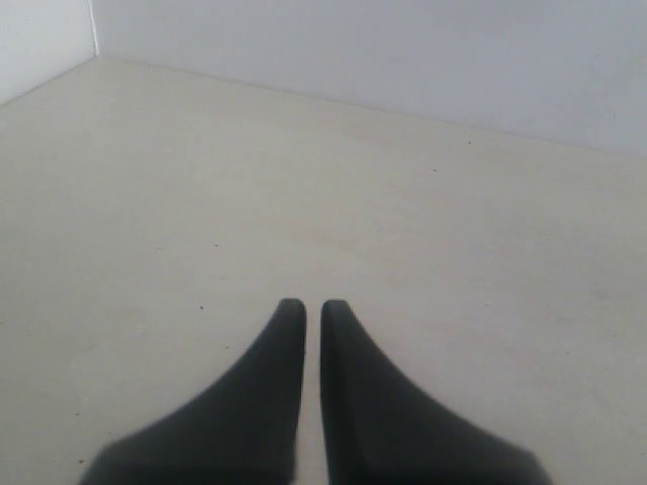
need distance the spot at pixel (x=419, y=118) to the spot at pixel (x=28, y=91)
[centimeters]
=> ~48.3 cm
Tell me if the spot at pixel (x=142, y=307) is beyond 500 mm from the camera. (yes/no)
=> No
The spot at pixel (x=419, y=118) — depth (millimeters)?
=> ~657 mm
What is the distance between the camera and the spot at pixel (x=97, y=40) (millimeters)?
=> ~703 mm
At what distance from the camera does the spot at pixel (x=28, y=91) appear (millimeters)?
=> ~603 mm
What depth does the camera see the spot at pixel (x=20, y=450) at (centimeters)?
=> ~26.2 cm
